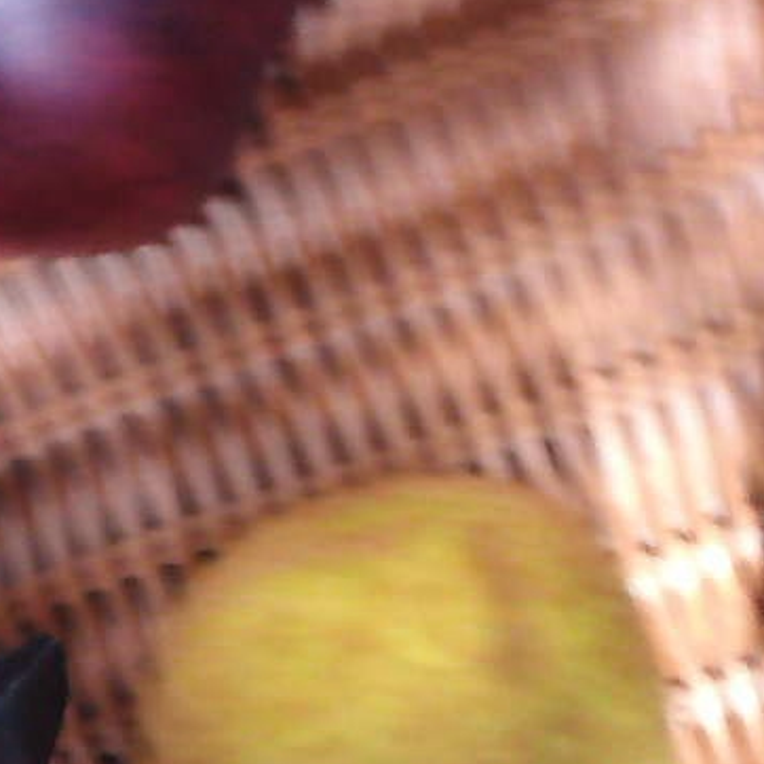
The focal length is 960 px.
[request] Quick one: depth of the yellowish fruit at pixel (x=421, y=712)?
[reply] About 0.086 m.
